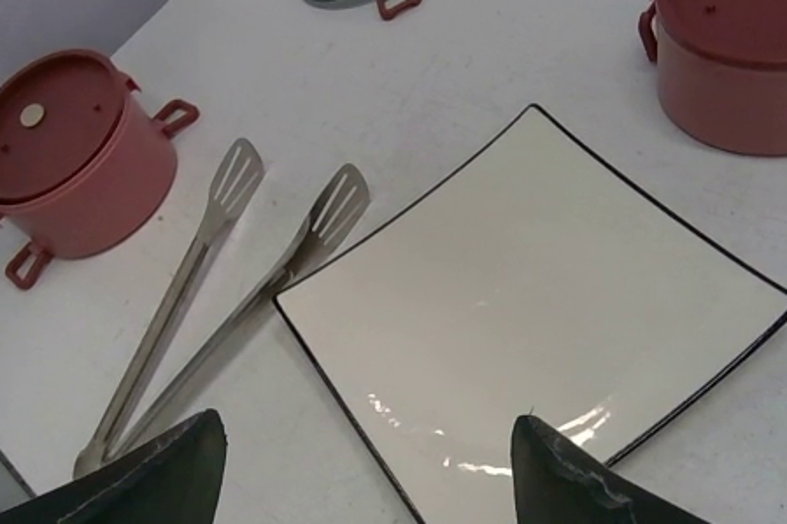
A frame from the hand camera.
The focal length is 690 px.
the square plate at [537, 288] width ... 21.4 cm
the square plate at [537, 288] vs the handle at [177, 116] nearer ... the square plate
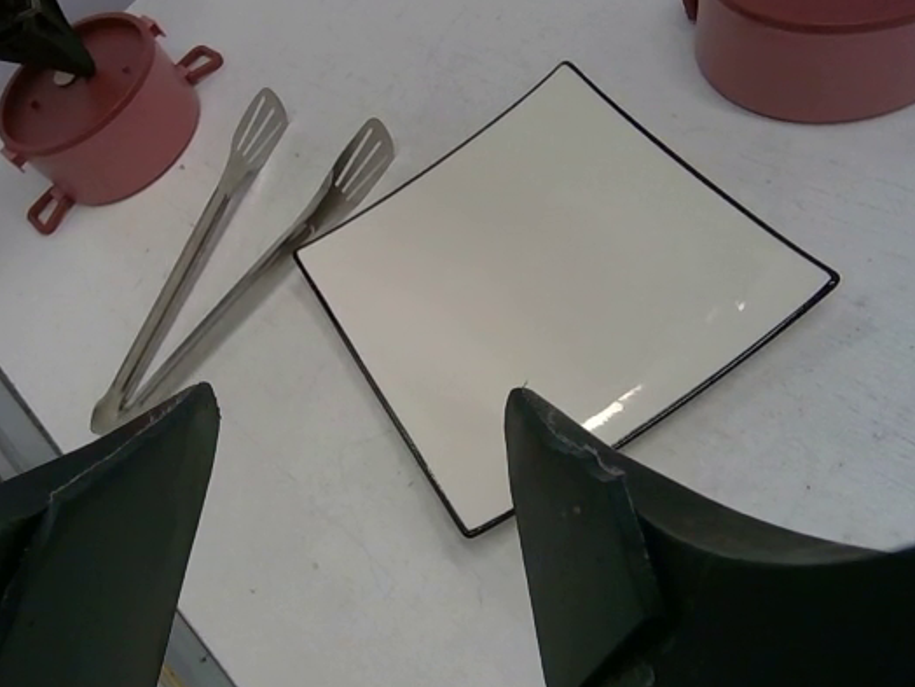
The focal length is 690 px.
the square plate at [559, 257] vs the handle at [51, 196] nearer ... the square plate
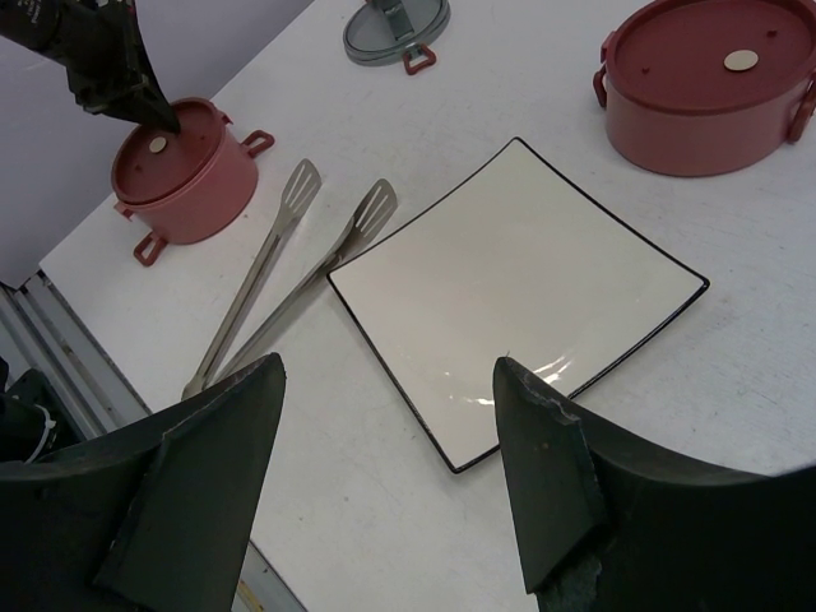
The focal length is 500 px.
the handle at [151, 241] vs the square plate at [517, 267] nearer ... the square plate
